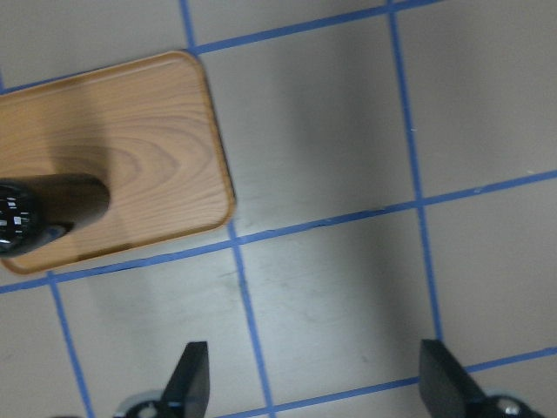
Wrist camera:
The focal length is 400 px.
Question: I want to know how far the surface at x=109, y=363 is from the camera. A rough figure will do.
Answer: about 54 centimeters

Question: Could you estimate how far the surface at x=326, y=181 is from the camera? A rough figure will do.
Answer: about 52 centimeters

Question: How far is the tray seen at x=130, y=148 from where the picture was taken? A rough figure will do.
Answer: about 50 centimeters

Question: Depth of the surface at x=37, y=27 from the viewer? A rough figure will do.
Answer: about 49 centimeters

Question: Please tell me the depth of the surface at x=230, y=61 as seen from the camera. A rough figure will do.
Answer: about 50 centimeters

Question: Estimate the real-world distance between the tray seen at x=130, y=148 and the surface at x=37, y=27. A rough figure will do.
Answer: about 18 centimeters

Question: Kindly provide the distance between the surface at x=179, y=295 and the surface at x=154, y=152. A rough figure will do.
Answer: about 19 centimeters

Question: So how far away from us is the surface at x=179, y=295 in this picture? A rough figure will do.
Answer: about 53 centimeters

